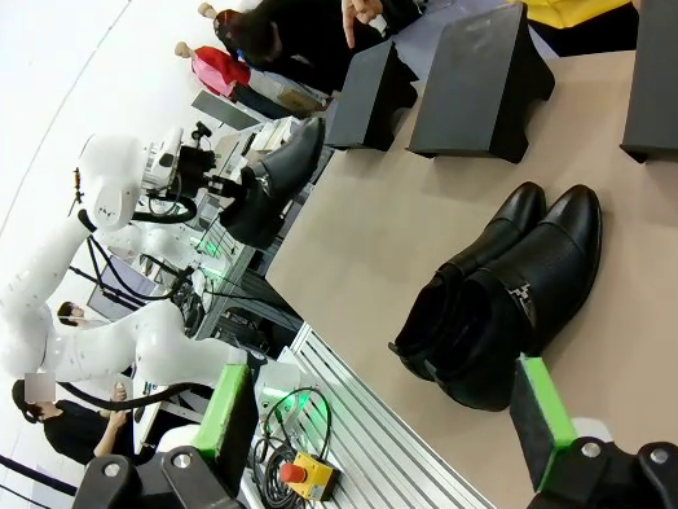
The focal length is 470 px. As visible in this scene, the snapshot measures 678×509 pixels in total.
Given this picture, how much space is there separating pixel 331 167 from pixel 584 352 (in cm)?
88.4

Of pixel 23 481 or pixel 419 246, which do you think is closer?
pixel 419 246

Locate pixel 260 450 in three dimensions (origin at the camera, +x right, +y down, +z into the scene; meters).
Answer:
(-0.196, 0.479, 1.081)

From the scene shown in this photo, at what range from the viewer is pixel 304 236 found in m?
1.146

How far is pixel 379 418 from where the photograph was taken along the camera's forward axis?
2.733 feet

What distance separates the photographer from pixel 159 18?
3.956 m

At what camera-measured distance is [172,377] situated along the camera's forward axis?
959 mm

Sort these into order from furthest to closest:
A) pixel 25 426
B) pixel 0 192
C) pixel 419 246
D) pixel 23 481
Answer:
pixel 0 192 > pixel 25 426 > pixel 23 481 > pixel 419 246

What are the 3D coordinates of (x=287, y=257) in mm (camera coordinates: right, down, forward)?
(-128, 7, 1176)

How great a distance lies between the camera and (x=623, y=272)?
0.416 metres

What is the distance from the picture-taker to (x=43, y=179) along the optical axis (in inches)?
161.97

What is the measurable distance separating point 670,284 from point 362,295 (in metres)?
0.522

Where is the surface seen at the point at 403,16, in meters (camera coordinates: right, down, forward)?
(0.512, -1.977, 3.544)

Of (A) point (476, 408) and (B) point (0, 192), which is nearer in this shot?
(A) point (476, 408)

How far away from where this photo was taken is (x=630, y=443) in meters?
0.331

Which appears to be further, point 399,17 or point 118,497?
point 399,17

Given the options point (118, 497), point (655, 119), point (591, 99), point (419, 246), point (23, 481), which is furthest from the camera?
point (23, 481)

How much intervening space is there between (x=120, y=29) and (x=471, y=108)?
440.9cm

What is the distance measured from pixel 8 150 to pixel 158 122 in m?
1.629

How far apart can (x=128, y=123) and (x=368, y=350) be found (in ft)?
14.450

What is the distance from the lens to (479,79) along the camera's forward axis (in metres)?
0.640

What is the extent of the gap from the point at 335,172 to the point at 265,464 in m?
0.730

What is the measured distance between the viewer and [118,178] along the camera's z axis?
29.69 inches
